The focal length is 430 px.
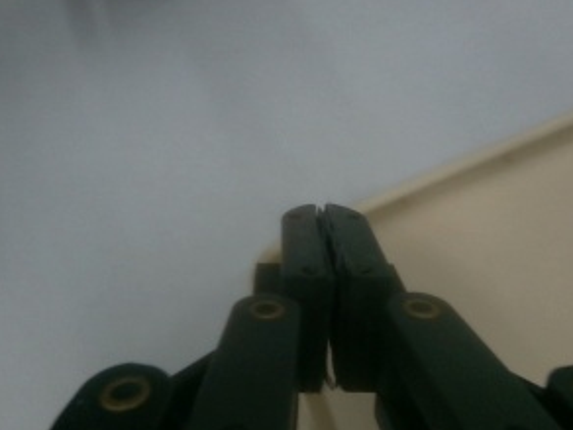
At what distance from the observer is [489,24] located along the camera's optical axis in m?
0.139

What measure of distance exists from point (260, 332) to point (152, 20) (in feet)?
0.505

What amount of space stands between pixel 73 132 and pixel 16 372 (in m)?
0.086

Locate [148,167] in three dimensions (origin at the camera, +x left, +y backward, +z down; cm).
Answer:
(4.8, -14.8, -1.7)

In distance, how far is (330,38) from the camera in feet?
0.493

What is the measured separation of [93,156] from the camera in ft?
0.508

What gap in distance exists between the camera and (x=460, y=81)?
0.442 ft

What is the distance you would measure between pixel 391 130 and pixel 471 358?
9.1 centimetres

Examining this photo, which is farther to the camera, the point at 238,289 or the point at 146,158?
the point at 146,158

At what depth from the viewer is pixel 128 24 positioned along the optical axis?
17.2 centimetres

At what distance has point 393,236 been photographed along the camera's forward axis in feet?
0.405

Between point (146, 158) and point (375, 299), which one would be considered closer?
point (375, 299)

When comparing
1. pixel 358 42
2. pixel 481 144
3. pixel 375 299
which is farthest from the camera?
pixel 358 42

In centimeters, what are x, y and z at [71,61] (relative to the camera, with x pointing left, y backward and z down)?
(8.8, -17.3, -6.3)

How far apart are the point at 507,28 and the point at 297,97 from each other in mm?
71

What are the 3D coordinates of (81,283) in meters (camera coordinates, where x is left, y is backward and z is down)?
(0.068, -0.139, 0.023)

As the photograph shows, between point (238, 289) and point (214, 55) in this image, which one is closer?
point (238, 289)

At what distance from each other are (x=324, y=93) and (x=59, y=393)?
0.127 metres

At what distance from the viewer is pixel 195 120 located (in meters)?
0.151

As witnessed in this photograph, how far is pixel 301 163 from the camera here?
0.450 feet

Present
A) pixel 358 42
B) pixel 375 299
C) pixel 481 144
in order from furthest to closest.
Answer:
pixel 358 42 → pixel 481 144 → pixel 375 299

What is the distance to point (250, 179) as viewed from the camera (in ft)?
0.456

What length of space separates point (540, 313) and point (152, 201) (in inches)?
4.71
